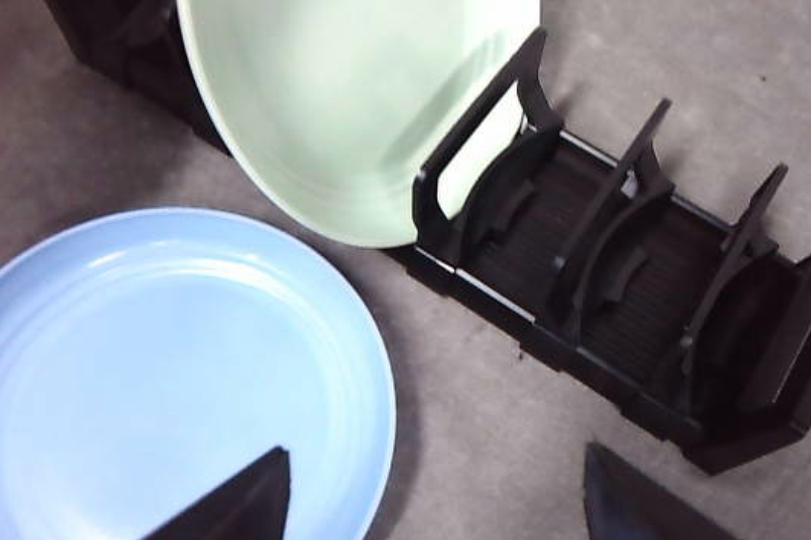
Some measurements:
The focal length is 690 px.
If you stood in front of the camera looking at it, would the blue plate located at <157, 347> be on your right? yes
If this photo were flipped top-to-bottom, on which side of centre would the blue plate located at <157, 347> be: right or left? left
